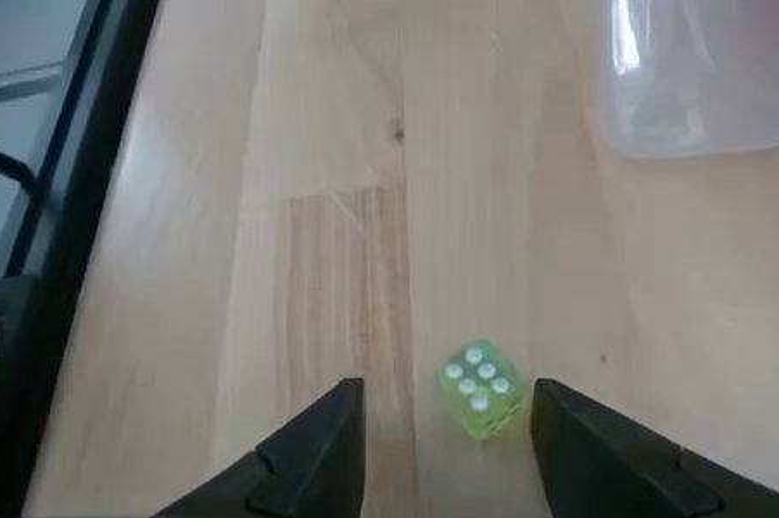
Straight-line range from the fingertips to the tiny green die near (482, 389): 0.2 inches.
